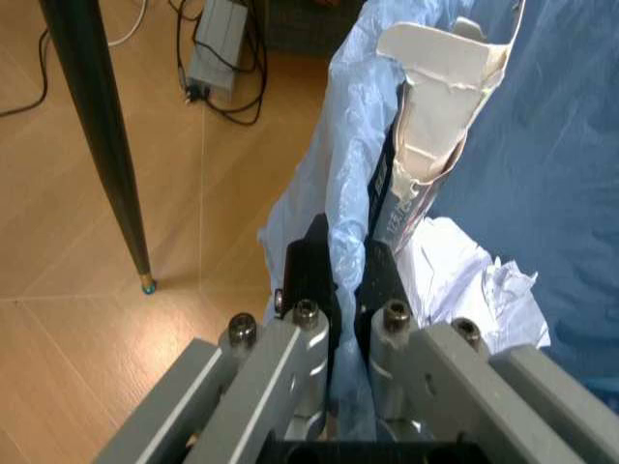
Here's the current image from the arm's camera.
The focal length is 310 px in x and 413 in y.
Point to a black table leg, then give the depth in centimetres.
(102, 145), 40.0 centimetres
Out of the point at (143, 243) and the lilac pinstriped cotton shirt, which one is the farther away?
No lilac pinstriped cotton shirt in this image
